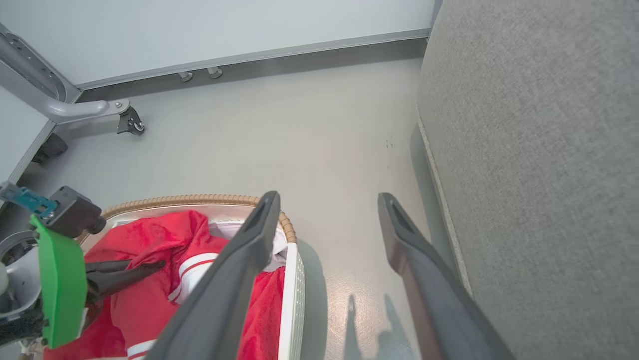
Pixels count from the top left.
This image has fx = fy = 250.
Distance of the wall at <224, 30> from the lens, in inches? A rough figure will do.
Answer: 21
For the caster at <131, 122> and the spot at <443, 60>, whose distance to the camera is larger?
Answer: caster at <131, 122>
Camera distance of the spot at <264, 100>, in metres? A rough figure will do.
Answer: 0.59
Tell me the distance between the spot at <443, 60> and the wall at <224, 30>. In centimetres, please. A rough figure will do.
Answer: 47
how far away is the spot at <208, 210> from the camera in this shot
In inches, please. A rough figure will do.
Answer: 12
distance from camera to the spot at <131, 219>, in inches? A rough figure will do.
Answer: 13
